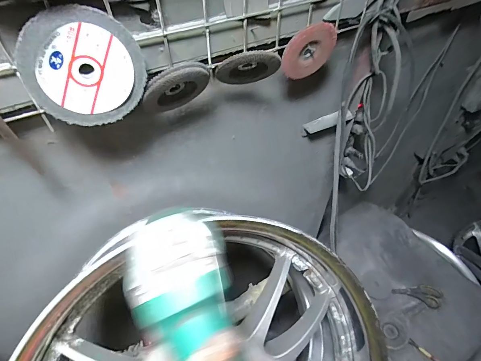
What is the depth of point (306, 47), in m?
0.456
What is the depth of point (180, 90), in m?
0.381
